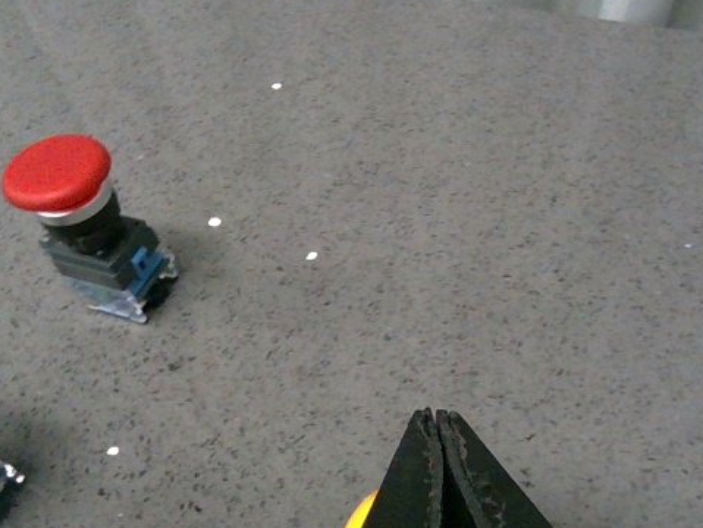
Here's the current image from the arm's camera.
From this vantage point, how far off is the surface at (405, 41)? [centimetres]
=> 39.7 centimetres or so.
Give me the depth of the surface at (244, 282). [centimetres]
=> I'd say 27.2 centimetres.
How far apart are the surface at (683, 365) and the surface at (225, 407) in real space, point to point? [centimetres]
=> That's roughly 18.4 centimetres.
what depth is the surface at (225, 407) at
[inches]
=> About 9.1 inches.
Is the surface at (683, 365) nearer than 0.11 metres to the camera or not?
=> No
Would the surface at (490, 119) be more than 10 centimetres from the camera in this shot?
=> Yes
